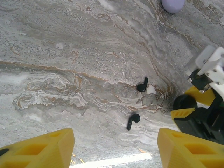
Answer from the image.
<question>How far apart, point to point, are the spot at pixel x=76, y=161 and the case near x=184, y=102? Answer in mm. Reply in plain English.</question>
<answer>I'd say 211 millimeters.</answer>
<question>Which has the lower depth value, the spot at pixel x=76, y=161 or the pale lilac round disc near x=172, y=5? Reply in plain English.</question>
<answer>That's the spot at pixel x=76, y=161.</answer>
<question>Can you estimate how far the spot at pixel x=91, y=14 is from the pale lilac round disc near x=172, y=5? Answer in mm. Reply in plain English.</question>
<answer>It comes to 166 millimeters.</answer>
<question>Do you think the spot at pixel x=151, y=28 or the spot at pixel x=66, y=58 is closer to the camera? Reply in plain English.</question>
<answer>It looks like the spot at pixel x=66, y=58 is nearer.</answer>
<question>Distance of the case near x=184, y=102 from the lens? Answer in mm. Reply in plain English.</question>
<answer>Approximately 248 millimeters.</answer>
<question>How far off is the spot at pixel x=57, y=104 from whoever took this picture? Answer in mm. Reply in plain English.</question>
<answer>Roughly 211 millimeters from the viewpoint.</answer>
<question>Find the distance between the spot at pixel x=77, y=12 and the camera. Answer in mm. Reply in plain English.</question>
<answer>Looks like 231 millimeters.</answer>
